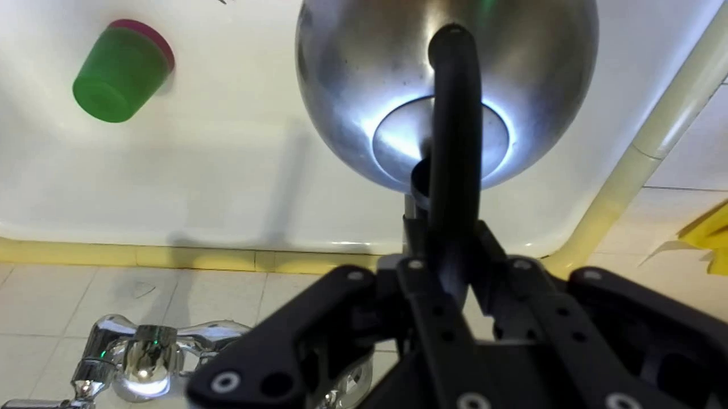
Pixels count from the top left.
**Slicing the image top to bottom at a point between the handle and the green cup, would the green cup be in the left or right half?**
left

**If the lens is focused on the chrome faucet, should I tell the photographer to turn the focus farther or nearer to sharpen the handle?**
nearer

**If y grows downward from the top of the photo, does the chrome faucet have a bigger y than the handle?**
yes

**A scanner reads this picture one horizontal line at a time, beginning with the bottom line. Which of the chrome faucet or the green cup does it reach first?**
the chrome faucet

**If paper is unrolled rightward across the image from beyond both, which of the green cup or the handle vanishes under it first?**
the green cup

**Pulled directly away from the camera, would the handle lead the way ahead of the chrome faucet?**
no

